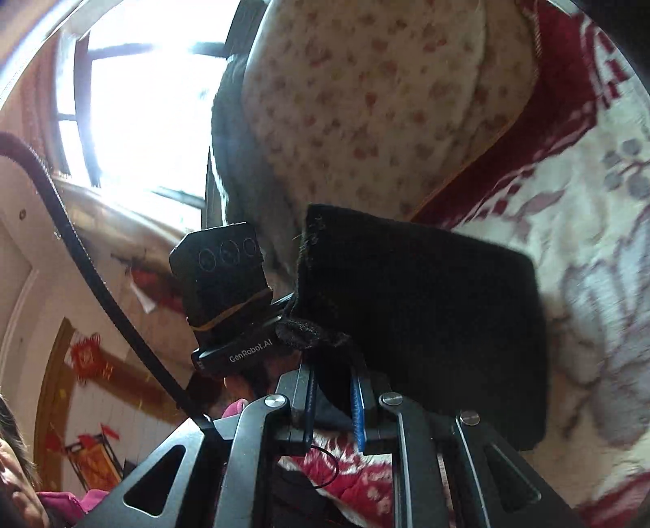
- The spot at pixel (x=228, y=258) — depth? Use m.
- It's about 0.191 metres away.
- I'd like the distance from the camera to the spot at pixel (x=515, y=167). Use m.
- That's 0.230 metres.
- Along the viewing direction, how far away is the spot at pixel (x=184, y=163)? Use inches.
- About 49.4 inches.
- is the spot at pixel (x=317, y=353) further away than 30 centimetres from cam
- no
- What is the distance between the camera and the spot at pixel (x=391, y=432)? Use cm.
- I'd estimate 6.6 centimetres.
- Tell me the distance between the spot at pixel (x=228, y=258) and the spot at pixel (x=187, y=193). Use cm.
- Around 153.4 centimetres, point to point.
